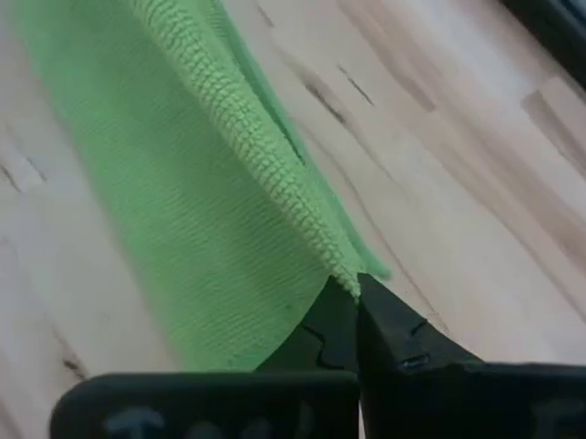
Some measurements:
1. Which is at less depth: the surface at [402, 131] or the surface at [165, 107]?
It's the surface at [165, 107].
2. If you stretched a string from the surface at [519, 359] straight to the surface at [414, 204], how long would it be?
Just about 3.4 in.
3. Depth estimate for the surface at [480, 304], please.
7.1 in, roughly.
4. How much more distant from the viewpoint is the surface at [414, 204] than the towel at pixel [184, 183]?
The gap is 1.2 in.
